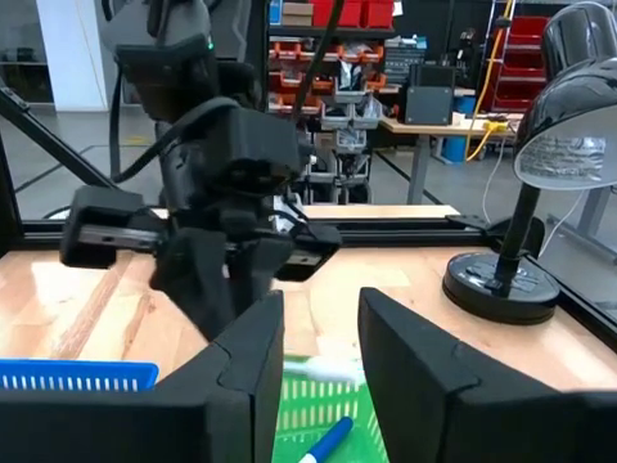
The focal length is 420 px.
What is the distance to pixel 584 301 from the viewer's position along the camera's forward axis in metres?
0.500

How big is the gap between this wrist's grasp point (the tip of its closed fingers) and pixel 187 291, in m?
0.152

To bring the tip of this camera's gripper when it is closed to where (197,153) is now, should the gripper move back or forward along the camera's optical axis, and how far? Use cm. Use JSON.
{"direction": "forward", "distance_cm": 14.9}

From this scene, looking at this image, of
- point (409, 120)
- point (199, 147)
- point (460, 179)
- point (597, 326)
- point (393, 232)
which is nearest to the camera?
point (199, 147)

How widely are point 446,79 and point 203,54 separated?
2199mm

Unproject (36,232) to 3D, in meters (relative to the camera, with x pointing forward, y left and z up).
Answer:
(0.601, 0.413, -0.001)

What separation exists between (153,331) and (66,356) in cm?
8.5

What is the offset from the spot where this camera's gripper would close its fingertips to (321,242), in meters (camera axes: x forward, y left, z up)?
(0.190, -0.007, 0.011)

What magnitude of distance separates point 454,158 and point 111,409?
4282 millimetres

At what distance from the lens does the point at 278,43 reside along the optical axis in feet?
6.628

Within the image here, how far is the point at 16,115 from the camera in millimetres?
501

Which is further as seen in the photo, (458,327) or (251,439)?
(458,327)

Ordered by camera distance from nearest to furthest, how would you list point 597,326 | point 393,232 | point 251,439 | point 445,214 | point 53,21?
point 251,439
point 597,326
point 393,232
point 445,214
point 53,21

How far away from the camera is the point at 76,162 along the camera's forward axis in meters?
0.536

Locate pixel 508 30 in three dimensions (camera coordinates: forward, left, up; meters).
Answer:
(3.721, -1.716, 1.736)

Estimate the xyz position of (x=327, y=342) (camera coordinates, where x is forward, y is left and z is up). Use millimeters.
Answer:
(428, -18, -114)

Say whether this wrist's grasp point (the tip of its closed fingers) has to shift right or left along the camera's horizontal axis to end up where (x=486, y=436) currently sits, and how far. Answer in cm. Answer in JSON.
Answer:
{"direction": "right", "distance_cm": 2.0}

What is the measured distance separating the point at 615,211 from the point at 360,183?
7.216ft

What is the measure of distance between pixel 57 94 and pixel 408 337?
20.017 ft

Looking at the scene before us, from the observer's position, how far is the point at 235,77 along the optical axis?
296 millimetres

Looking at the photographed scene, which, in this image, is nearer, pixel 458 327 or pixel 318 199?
pixel 458 327

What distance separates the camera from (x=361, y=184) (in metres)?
2.300

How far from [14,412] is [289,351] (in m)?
0.393

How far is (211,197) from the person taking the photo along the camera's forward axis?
9.96 inches

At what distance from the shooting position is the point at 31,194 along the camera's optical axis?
2983 mm

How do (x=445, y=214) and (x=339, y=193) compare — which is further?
(x=339, y=193)

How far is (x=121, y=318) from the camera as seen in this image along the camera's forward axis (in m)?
0.445
